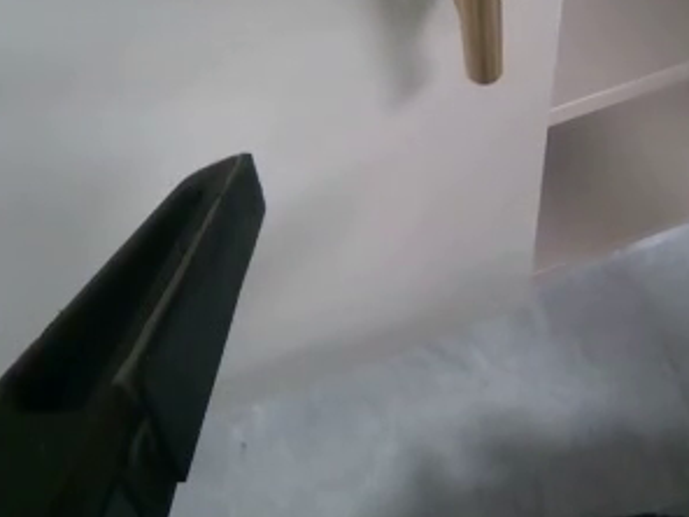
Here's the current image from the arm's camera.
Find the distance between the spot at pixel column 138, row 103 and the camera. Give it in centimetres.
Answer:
22.5 cm.
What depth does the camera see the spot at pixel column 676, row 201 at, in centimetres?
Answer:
60.8 cm.
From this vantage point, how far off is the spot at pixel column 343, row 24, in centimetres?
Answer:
21.6 cm.
